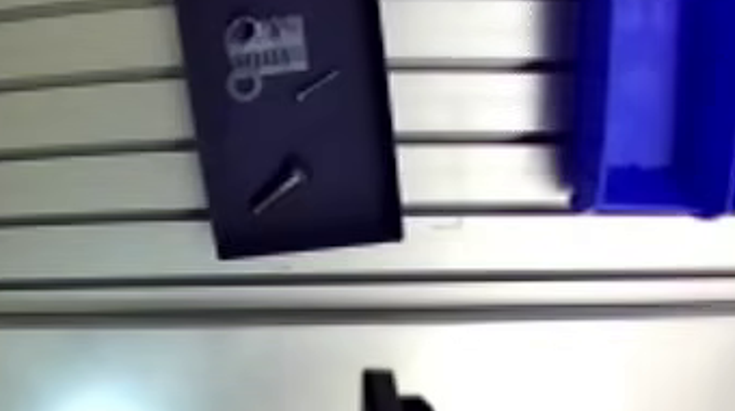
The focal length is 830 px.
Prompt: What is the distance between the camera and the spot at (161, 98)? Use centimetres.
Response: 54.6 cm

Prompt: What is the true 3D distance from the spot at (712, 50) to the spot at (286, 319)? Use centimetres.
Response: 35.1 cm

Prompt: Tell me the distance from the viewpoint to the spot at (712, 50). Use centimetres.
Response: 51.4 cm

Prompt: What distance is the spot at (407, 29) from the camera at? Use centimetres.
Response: 53.7 cm

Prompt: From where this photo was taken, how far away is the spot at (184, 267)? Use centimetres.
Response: 58.0 cm

